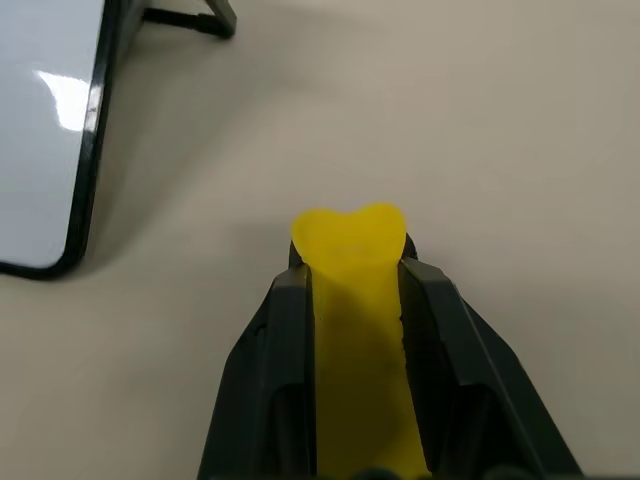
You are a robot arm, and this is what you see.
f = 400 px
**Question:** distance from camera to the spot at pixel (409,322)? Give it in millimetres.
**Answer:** It's about 84 millimetres away.

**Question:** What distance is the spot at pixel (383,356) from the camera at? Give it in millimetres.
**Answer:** About 90 millimetres.

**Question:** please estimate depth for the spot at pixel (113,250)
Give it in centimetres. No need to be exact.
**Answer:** It's about 14 centimetres away.

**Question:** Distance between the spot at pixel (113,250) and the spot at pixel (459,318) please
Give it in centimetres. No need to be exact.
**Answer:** Somewhere around 12 centimetres.

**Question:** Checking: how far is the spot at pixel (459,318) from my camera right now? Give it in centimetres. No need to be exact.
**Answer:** 7 centimetres from the camera.

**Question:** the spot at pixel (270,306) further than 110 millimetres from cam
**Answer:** No.

